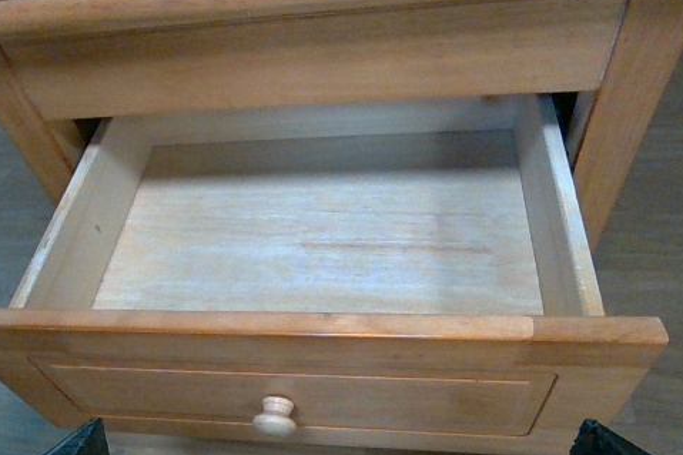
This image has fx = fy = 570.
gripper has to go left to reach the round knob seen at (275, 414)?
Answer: yes
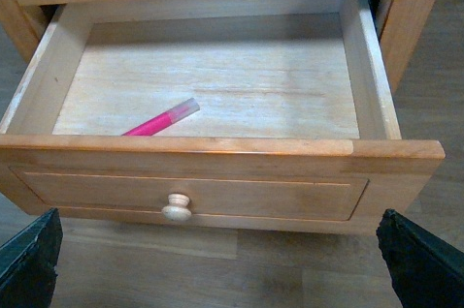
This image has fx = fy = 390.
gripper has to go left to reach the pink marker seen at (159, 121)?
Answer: yes
